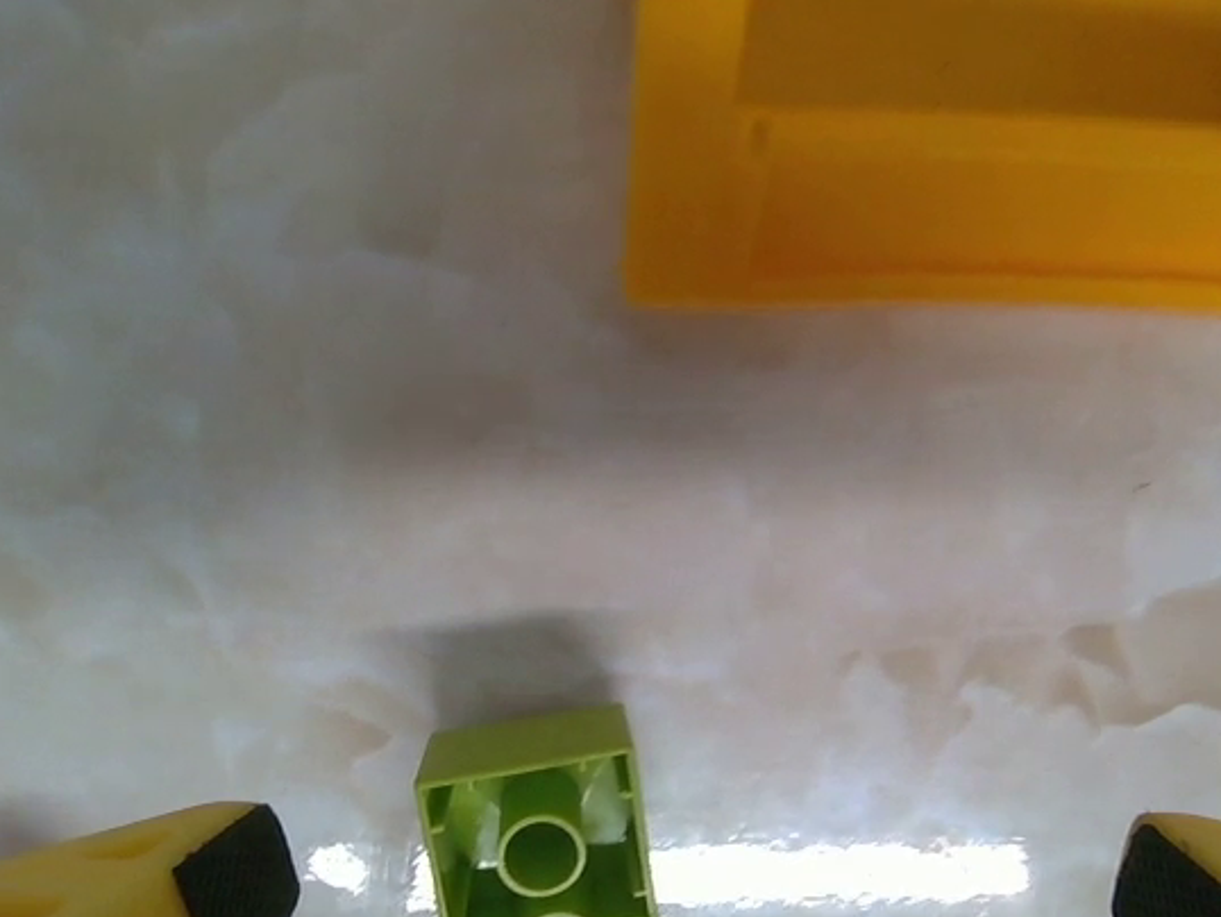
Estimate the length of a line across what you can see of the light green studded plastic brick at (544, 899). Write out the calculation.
Real size ≈ 3.1 cm
Edges: (442, 915), (650, 883)
Size in pixels = √((650 - 442)² + (915 - 883)²) = 210 px
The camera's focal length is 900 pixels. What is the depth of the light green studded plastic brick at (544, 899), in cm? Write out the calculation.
Depth = focal length · real size / size in pixels = 900 · 3.1 / 210 = 13.3 cm
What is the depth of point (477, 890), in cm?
14.5
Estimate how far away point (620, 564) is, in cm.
14.9
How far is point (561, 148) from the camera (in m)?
0.14
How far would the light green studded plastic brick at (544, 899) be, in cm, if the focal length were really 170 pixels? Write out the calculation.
Depth = focal length · real size / size in pixels = 170 · 3.1 / 210 = 2.5 cm
